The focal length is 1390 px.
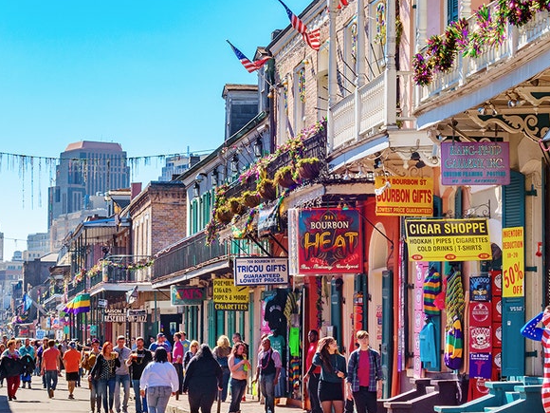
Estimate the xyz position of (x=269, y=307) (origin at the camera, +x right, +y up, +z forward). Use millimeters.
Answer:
(-116, -2245, 30956)

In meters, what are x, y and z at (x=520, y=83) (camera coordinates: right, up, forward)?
(2.47, 1.24, 13.89)

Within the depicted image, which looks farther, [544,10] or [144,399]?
[144,399]

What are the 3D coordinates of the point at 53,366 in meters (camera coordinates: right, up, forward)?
(-5.94, -4.28, 37.35)

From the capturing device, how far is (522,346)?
685 inches

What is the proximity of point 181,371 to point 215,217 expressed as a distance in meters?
4.38

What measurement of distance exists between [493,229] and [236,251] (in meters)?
18.1

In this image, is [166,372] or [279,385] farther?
[279,385]

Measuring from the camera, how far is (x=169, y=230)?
5774 cm

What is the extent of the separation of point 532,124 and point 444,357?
485 cm

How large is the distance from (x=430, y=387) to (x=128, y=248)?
48838 mm

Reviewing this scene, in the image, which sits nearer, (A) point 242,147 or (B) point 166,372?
(B) point 166,372

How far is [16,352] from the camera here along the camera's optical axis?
120 feet

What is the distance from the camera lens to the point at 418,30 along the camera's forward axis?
19.0 m

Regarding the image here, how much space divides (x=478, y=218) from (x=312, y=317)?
12.0m

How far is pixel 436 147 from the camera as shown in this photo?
18.5 m

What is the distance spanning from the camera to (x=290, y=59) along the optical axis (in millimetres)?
31477

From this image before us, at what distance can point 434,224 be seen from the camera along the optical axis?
59.3 feet

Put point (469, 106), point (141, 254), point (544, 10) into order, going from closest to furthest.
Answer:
point (544, 10)
point (469, 106)
point (141, 254)

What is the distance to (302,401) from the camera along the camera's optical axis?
2916 centimetres

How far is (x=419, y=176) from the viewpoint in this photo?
21.5 metres

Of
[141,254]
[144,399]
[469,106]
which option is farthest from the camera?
[141,254]

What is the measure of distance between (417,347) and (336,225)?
3.99 metres
